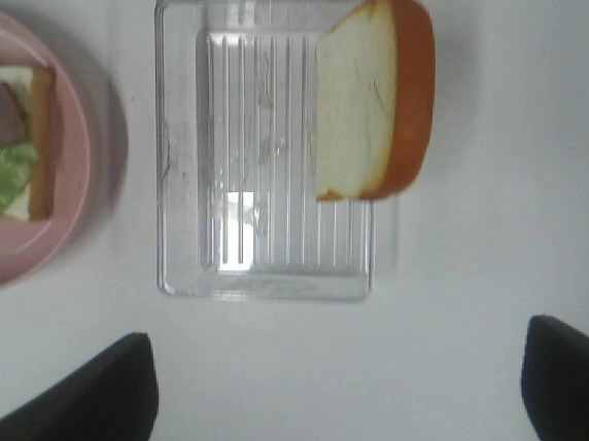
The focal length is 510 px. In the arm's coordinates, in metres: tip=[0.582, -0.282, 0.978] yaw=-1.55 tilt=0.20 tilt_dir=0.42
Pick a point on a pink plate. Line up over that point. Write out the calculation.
Pink plate: at (28, 244)
Where the gripper would land: (349, 212)
Error right in the image ≈ -0.229 m
Error up in the image ≈ -0.028 m
Image right, in the arm's axes = (cos(yaw), sin(yaw)) = (cos(-1.55), sin(-1.55)) = (0.021, -1.000)
Image up, in the arm's axes = (-sin(yaw), cos(yaw)) = (1.000, 0.021)
Move = error right × image right + error up × image up = -0.229 × (0.021, -1.000) + (-0.028) × (1.000, 0.021) = (-0.033, 0.228) m
Target = tip + move = (0.582, -0.282) + (-0.033, 0.228) = (0.549, -0.054) m
Length of the move = √((-0.033)² + 0.228²) = 0.230 m
Lined up before moving (within 0.02 m)? 0.230 ≥ 0.02, so no
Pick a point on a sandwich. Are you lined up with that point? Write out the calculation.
Sandwich: at (26, 86)
Where the gripper would land: (349, 212)
Error right in the image ≈ -0.215 m
Error up in the image ≈ 0.080 m
Image right, in the arm's axes = (cos(yaw), sin(yaw)) = (cos(-1.55), sin(-1.55)) = (0.021, -1.000)
Image up, in the arm's axes = (-sin(yaw), cos(yaw)) = (1.000, 0.021)
Move = error right × image right + error up × image up = -0.215 × (0.021, -1.000) + 0.080 × (1.000, 0.021) = (0.075, 0.217) m
Target = tip + move = (0.582, -0.282) + (0.075, 0.217) = (0.657, -0.065) m
Length of the move = √(0.075² + 0.217²) = 0.230 m
Lined up (within 0.02 m)? 0.230 ≥ 0.02, so no
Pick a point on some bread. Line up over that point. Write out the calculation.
Bread: at (376, 59)
Where the gripper would land: (349, 212)
Error right in the image ≈ 0.013 m
Error up in the image ≈ 0.087 m
Image right, in the arm's axes = (cos(yaw), sin(yaw)) = (cos(-1.55), sin(-1.55)) = (0.021, -1.000)
Image up, in the arm's axes = (-sin(yaw), cos(yaw)) = (1.000, 0.021)
Move = error right × image right + error up × image up = 0.013 × (0.021, -1.000) + 0.087 × (1.000, 0.021) = (0.087, -0.011) m
Target = tip + move = (0.582, -0.282) + (0.087, -0.011) = (0.669, -0.293) m
Length of the move = √(0.087² + (-0.011)²) = 0.088 m
Lined up before moving (within 0.02 m)? 0.088 ≥ 0.02, so no
